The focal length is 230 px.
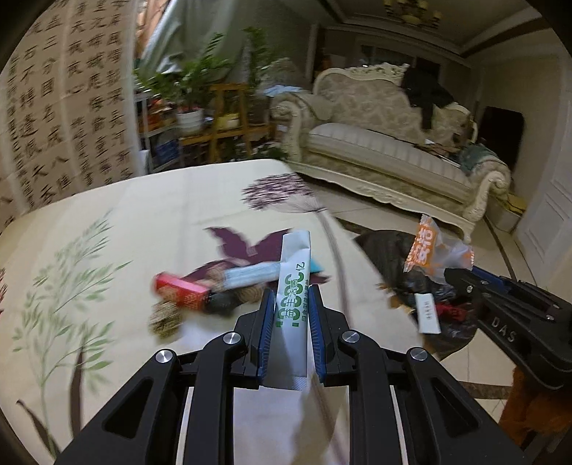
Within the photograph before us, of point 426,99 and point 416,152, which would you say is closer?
point 416,152

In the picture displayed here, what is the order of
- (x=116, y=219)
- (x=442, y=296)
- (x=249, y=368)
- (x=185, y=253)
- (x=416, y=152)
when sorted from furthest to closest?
(x=416, y=152) → (x=442, y=296) → (x=116, y=219) → (x=185, y=253) → (x=249, y=368)

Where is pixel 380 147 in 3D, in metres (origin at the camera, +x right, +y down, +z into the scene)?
(0.635, -0.579, 1.337)

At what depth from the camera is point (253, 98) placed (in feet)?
3.669

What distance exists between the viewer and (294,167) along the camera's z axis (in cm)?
166.3

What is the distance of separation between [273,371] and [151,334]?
11.8 centimetres

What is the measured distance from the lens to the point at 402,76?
1508 mm

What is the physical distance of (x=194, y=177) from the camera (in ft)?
1.188

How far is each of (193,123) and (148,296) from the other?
3.673ft

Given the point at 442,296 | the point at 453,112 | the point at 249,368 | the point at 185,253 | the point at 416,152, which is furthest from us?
the point at 453,112

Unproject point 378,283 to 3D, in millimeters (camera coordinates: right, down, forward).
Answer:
(93, 50, 207)

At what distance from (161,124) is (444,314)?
60.37 inches

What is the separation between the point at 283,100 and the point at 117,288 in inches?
63.96

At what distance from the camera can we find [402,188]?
4.589 ft

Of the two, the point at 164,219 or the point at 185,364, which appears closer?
the point at 185,364

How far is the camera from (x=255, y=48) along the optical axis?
934mm

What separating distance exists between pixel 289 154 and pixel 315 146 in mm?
222

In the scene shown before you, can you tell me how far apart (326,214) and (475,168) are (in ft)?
5.280

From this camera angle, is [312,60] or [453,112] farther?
[312,60]

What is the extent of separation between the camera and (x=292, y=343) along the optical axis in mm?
101

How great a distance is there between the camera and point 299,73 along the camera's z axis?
3321 millimetres

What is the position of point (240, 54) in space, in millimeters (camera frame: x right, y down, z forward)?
(-345, -1323, 1253)

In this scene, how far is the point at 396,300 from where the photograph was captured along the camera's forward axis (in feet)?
0.625
